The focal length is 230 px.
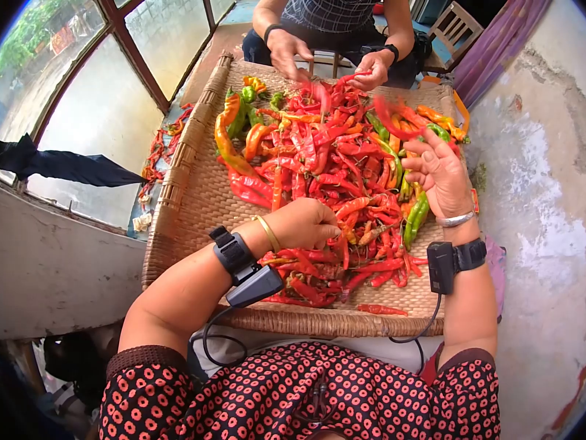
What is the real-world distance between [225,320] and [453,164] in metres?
0.372

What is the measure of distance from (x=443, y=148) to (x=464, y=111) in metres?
0.699

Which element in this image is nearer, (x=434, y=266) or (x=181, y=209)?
(x=434, y=266)

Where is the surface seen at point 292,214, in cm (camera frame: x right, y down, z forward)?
(0.0, -0.7, 27.4)

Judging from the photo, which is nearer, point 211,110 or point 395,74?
point 211,110

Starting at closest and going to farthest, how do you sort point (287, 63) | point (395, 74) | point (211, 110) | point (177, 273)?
point (177, 273) < point (287, 63) < point (211, 110) < point (395, 74)

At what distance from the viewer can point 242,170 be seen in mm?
412

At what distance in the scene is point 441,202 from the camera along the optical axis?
241mm

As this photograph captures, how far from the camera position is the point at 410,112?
1.400 feet

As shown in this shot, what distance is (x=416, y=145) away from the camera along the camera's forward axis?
0.264 meters

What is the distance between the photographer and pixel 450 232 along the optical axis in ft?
0.813

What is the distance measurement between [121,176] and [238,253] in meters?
0.652

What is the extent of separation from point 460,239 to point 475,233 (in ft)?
0.081

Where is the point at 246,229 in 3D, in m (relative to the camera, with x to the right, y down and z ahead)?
(-0.054, 0.011, 0.261)

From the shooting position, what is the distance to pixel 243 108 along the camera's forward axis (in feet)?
1.404

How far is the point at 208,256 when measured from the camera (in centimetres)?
24.4

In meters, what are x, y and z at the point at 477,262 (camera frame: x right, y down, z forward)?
(0.240, 0.058, 0.218)

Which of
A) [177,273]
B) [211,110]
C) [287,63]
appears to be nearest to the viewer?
[177,273]

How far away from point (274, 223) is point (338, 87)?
357 mm

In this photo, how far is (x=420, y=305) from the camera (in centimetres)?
36.5

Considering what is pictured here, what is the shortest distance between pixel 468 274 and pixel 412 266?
16.9 centimetres

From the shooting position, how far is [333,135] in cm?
36.5

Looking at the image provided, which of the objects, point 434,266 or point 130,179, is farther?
point 130,179
